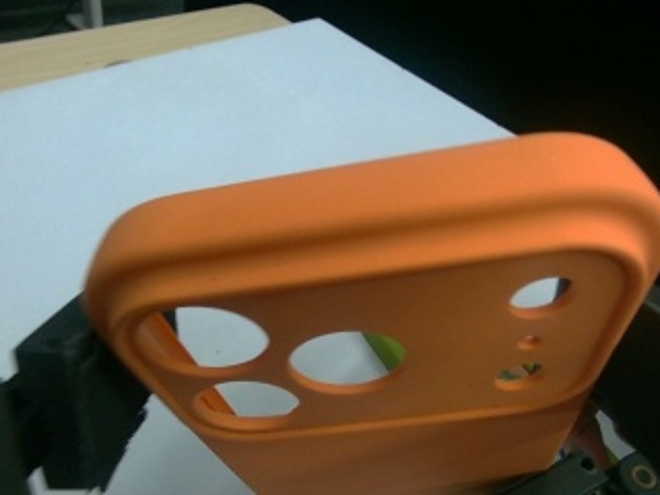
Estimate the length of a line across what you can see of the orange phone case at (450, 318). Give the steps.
True size ≈ 7.3 cm
Edges: (134, 372), (651, 284)
Size in the image = √((651 - 134)² + (372 - 284)²) = 524 px
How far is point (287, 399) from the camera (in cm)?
21.4
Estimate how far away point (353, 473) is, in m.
0.10
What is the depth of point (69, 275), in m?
0.23
